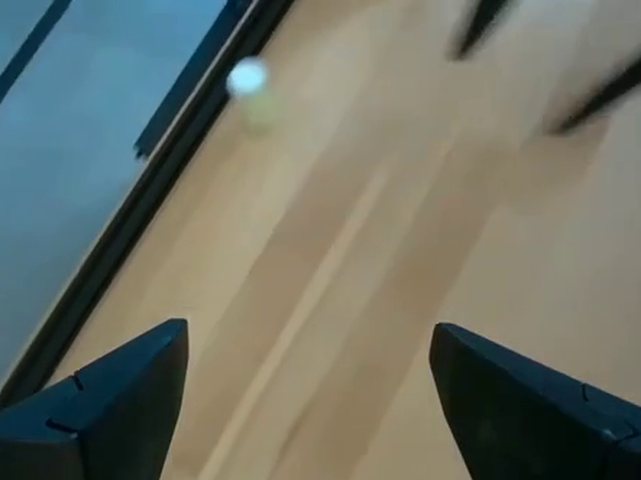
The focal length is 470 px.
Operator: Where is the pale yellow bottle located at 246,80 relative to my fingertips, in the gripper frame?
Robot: Left by 1.1 in, then up by 2.6 in, then forward by 11.3 in
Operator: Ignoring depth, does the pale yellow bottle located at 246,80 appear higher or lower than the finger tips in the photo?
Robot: Higher
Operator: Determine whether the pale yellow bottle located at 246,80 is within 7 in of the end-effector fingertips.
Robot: Nope
